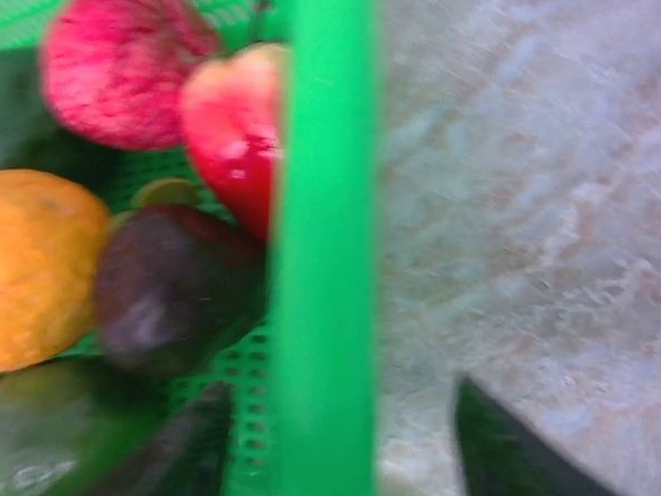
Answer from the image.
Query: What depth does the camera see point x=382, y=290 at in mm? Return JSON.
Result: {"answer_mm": 162}
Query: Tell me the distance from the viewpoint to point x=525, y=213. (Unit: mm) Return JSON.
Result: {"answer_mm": 147}
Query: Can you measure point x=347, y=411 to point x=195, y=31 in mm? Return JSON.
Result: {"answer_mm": 154}
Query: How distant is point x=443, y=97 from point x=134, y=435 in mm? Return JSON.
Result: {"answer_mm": 166}
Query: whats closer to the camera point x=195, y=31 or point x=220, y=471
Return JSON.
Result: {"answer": "point x=220, y=471"}
